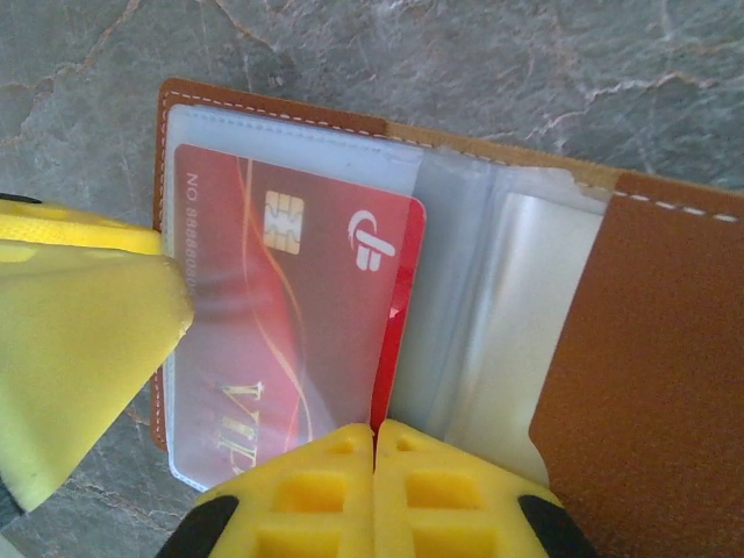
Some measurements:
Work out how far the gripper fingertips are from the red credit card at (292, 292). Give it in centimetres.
I'd put it at 3.7 cm.
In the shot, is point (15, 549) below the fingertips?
Yes.
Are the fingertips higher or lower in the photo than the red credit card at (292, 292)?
In the photo, the fingertips appear lower than the red credit card at (292, 292).
